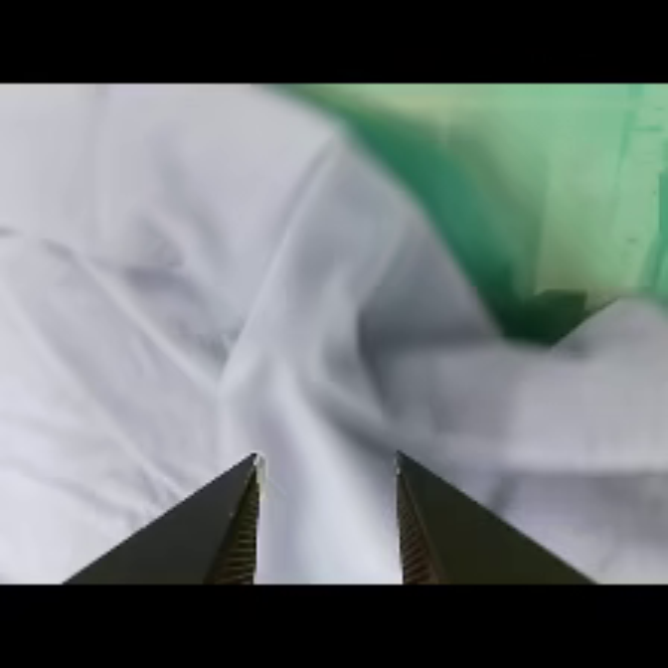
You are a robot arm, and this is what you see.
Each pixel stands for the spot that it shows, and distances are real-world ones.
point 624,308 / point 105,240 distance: 22.2 cm.
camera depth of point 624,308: 22.9 cm.
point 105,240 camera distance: 32.0 cm.
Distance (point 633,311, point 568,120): 6.7 cm.
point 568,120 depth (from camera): 22.6 cm.
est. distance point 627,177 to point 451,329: 7.6 cm.
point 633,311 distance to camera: 22.8 cm.
